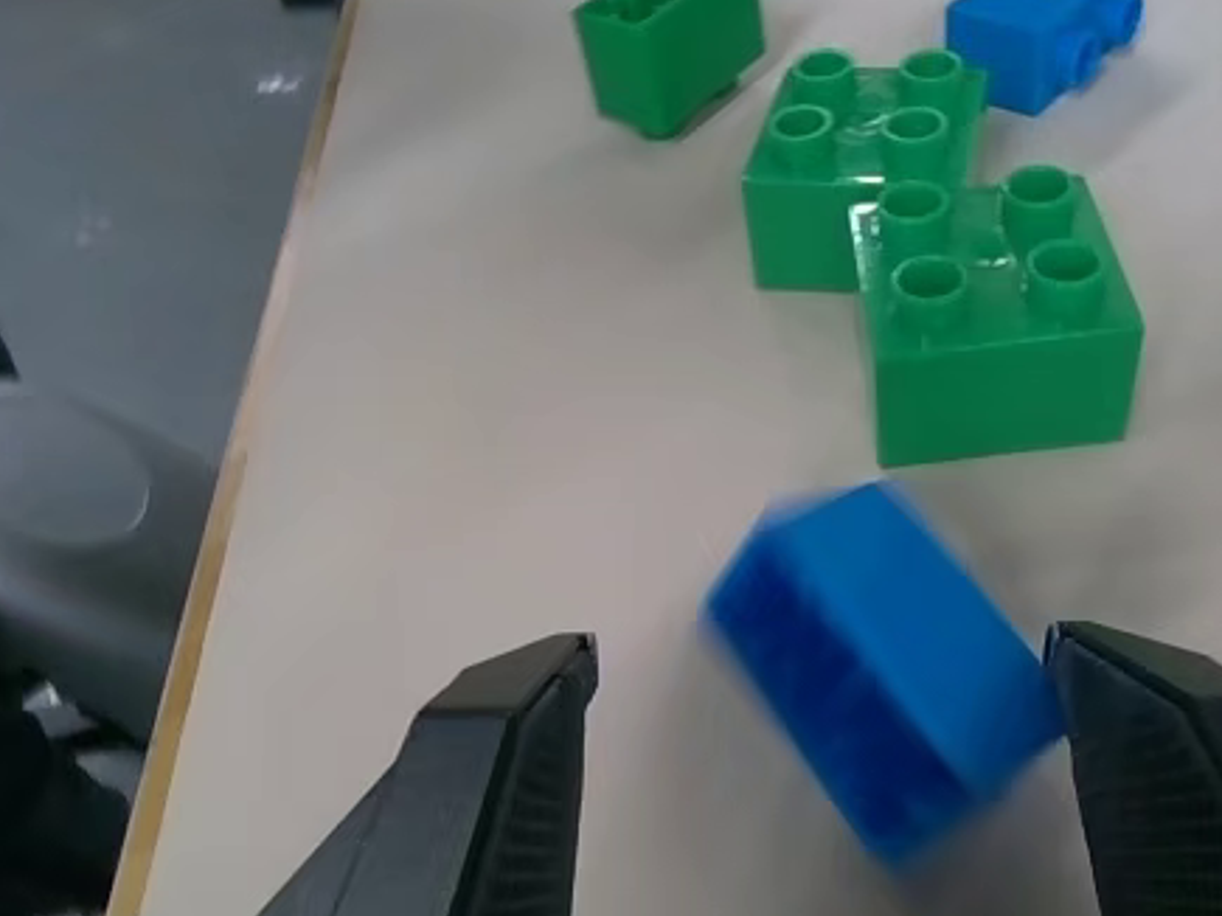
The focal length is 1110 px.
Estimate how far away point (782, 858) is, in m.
0.111
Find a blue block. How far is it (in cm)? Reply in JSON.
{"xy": [914, 701], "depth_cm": 10.0}
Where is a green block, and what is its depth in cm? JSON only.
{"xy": [669, 35], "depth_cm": 18.9}
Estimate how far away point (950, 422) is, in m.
0.142
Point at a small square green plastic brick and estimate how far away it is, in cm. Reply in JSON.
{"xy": [846, 133], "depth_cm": 16.7}
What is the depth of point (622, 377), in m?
0.166
